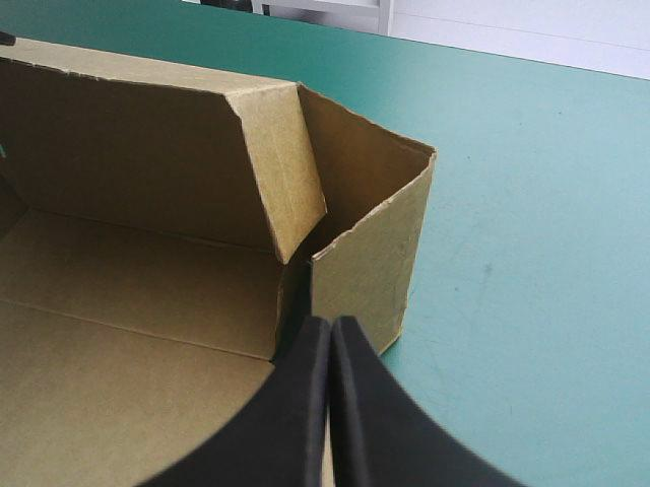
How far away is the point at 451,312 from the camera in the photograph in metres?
0.411

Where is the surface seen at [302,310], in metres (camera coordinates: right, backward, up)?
(-0.017, -0.396, -0.072)

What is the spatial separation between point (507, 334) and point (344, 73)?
388 mm

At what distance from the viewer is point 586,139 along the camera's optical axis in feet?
1.819

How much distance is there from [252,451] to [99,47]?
28.76 inches

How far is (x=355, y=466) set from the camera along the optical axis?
0.214ft

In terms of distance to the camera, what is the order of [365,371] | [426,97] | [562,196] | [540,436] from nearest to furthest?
[365,371], [540,436], [562,196], [426,97]

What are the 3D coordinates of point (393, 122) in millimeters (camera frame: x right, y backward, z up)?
(80, -577, 113)

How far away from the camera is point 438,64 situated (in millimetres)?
655

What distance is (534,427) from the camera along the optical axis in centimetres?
35.1

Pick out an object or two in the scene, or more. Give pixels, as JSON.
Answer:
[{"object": "flat lid panel", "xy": [123, 397]}]

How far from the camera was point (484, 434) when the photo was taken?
34.7 cm

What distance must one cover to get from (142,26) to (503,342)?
2.075 feet

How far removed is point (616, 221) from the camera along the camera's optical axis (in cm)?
47.5

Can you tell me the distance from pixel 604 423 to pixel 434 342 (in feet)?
0.412

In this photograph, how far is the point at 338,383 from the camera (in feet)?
0.311

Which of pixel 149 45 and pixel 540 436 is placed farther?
pixel 149 45

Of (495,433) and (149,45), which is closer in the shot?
(495,433)
